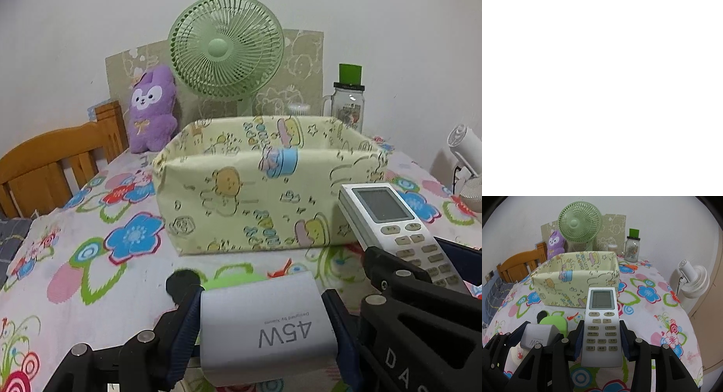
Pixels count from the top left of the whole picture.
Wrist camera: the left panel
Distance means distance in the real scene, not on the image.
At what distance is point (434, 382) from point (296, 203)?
16.9 centimetres

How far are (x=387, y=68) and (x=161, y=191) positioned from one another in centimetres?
69.5

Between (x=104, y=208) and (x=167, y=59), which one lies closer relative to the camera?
(x=104, y=208)

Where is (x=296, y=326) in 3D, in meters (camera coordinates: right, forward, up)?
(0.022, 0.085, -0.052)

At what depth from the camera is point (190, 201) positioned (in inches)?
7.72

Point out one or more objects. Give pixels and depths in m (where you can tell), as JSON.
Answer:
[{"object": "white charger block", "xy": [267, 326], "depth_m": 0.087}, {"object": "remote", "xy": [396, 225], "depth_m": 0.126}, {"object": "green fan", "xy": [226, 43], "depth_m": 0.351}, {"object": "wooden headboard", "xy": [44, 166]}, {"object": "glass jar", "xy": [348, 100]}, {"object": "purple plush", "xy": [151, 110], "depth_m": 0.527}]

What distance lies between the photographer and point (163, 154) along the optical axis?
0.202 m

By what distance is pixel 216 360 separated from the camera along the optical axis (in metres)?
0.077

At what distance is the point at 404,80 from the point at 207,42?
1.874 feet

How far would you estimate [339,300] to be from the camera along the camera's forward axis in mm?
91

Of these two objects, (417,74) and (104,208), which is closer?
(104,208)

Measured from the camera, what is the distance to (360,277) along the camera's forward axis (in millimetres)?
183

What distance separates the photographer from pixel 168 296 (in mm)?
188

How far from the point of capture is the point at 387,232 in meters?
0.122

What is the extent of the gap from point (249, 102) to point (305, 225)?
0.378 m

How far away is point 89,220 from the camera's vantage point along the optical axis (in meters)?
0.315

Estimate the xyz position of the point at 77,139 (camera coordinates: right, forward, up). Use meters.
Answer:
(-0.515, 0.616, 0.194)
